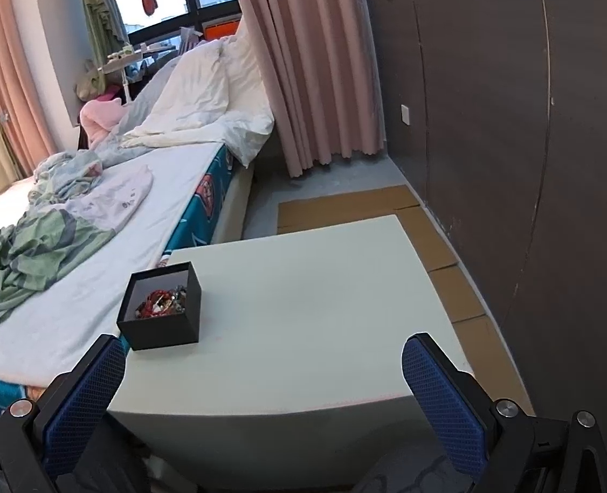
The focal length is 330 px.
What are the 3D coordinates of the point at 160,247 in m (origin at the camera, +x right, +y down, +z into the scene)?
(-0.295, 0.002, 0.647)

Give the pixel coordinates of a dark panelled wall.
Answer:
[554, 140]

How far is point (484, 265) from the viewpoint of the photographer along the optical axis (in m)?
0.932

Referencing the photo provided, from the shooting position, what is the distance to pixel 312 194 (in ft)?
5.668

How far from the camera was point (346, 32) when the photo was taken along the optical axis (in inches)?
59.49

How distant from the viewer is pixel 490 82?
2.258 feet

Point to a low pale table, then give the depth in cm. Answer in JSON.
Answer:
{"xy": [310, 303], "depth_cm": 46.1}

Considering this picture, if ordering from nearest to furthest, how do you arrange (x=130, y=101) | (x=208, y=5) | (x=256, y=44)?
(x=256, y=44)
(x=130, y=101)
(x=208, y=5)

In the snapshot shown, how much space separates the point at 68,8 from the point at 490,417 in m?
2.910

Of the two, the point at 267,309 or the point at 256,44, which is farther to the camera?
the point at 256,44

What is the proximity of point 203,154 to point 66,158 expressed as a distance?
30.15 inches

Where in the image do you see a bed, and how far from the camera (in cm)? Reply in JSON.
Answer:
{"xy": [87, 285], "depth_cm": 56.2}

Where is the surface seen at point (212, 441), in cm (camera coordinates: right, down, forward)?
(-10.9, 25.2, 36.3)

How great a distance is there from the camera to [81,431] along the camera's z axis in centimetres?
6.7

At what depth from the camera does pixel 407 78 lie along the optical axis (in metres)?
1.298

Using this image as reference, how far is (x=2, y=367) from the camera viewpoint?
1.246 ft

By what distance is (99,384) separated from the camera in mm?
83

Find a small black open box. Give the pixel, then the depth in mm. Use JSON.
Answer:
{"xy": [161, 306], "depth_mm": 463}

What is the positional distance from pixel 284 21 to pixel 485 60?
1180 millimetres

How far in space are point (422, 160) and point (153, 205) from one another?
3.703 feet

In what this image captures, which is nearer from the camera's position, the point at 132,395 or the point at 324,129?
the point at 132,395
